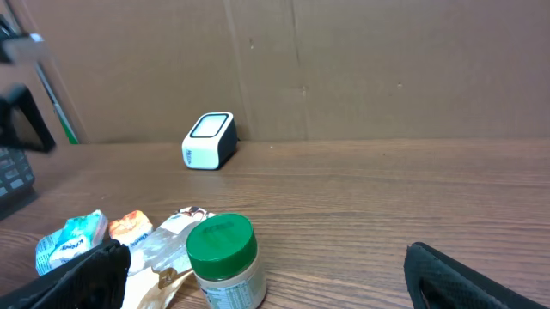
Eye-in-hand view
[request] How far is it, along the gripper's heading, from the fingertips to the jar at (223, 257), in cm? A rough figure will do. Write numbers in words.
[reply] Eleven centimetres.
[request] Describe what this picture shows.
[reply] A wooden-looking table holds a container with a green lid, some crumpled wrappers or packets and a small white and black device, with a plain brownish panel behind and dark gripper fingers at the lower edges.
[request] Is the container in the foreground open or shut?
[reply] It is shut, with its lid on.
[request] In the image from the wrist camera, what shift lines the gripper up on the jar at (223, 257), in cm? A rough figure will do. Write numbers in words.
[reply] Left four centimetres; down eleven centimetres.
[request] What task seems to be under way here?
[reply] The gripper seems to be approaching the items on the table, perhaps to pick one up, though nothing is held yet.
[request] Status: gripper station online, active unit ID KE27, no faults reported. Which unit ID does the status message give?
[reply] KE27
